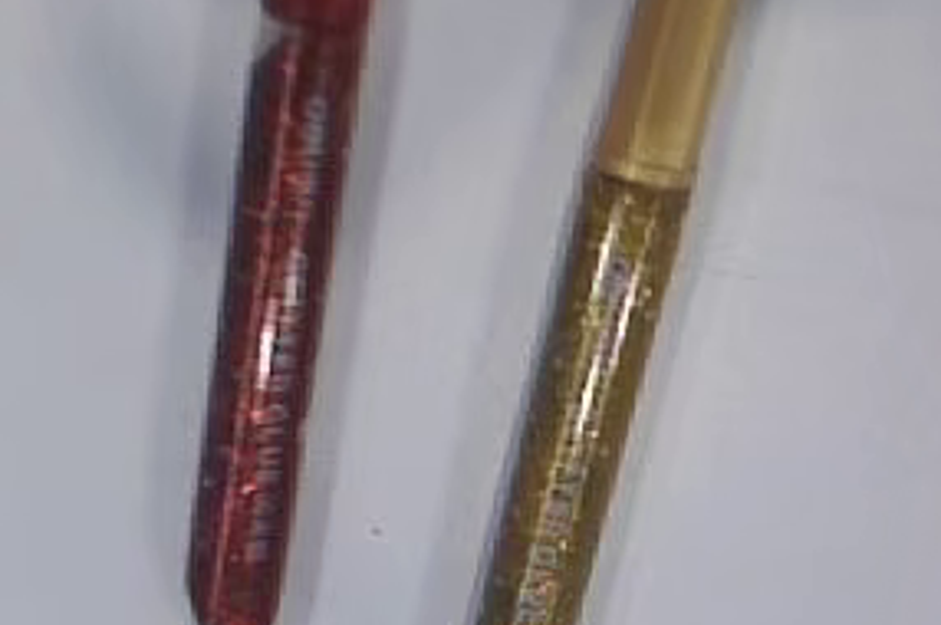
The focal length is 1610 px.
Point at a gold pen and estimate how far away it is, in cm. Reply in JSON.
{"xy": [597, 370], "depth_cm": 21.1}
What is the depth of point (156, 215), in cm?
22.3
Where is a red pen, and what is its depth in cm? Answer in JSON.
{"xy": [281, 416], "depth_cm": 22.0}
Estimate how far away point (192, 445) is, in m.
0.234
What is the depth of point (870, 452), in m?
0.224
